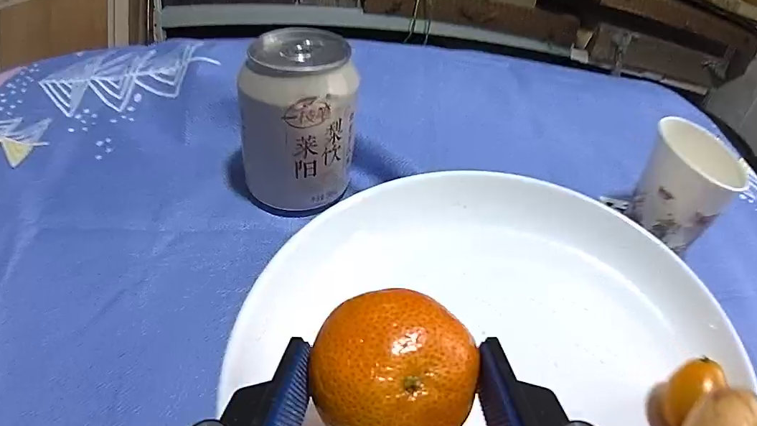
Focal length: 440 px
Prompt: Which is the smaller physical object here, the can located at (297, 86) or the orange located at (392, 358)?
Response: The orange.

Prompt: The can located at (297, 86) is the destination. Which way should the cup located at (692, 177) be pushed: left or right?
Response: Left.

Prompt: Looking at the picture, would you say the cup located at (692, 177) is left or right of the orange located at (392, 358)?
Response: Right.

